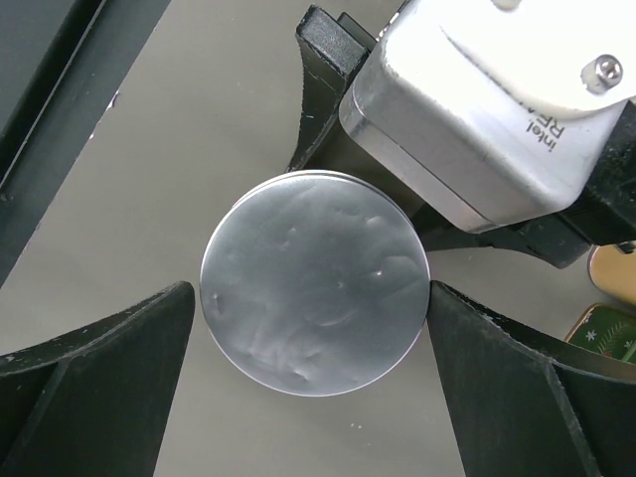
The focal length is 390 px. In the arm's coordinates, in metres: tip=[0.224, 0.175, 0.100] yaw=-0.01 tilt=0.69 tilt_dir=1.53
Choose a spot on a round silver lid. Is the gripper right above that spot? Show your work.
Round silver lid: pixel (316, 278)
Going straight down, the gripper lands at: (308, 294)
Error right in the image ≈ 0.003 m
Error up in the image ≈ 0.009 m
Image right, in the arm's axes = (cos(yaw), sin(yaw)) = (cos(-0.01), sin(-0.01)) = (1.000, -0.010)
Image up, in the arm's axes = (-sin(yaw), cos(yaw)) = (0.010, 1.000)
Move = error right * image right + error up * image up = 0.003 * (1.000, -0.010) + 0.009 * (0.010, 1.000) = (0.003, 0.009) m
Target = tip + move = (0.224, 0.175) + (0.003, 0.009) = (0.227, 0.184) m
Distance to move = sqrt(0.003^2 + 0.009^2) = 0.009 m
Lined up (within 0.02 m)? 0.009 < 0.02, so yes
